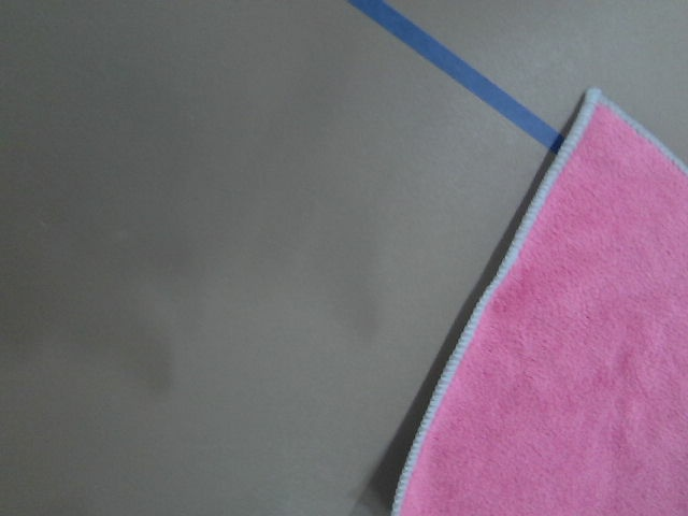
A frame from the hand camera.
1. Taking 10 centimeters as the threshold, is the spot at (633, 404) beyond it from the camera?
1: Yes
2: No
1
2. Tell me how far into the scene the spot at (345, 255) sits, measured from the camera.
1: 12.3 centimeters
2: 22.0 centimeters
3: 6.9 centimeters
2
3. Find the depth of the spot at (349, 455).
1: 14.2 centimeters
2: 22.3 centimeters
2
